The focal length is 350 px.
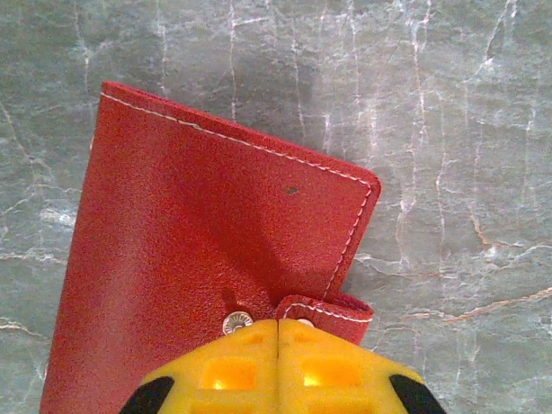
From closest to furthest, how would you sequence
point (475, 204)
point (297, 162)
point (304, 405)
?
point (304, 405) < point (297, 162) < point (475, 204)

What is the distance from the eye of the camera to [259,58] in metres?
0.10

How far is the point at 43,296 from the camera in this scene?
0.371ft

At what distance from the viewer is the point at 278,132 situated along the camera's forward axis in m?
0.10

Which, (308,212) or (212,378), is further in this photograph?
(308,212)

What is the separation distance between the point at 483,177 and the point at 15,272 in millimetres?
149

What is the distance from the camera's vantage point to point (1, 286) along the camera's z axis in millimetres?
111

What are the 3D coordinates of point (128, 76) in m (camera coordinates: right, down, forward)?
(-0.040, -0.036, 0.095)

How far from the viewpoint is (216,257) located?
0.10 metres

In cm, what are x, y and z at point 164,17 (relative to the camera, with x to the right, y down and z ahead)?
(-2.9, -5.0, 9.1)

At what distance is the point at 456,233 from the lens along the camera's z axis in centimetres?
11.3

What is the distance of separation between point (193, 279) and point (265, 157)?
3.9 centimetres

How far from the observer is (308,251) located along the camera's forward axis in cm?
9.6

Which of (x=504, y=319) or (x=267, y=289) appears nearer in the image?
(x=267, y=289)

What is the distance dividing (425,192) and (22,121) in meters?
0.12

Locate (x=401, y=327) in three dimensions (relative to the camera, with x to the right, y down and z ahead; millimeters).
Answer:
(44, 42, 123)

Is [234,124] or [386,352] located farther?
[386,352]

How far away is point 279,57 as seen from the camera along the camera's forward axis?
95 mm

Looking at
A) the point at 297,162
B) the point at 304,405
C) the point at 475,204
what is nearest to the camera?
the point at 304,405

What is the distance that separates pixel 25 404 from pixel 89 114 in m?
0.11

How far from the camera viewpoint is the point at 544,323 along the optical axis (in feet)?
0.41

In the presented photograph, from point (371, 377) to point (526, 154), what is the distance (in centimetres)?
8.8
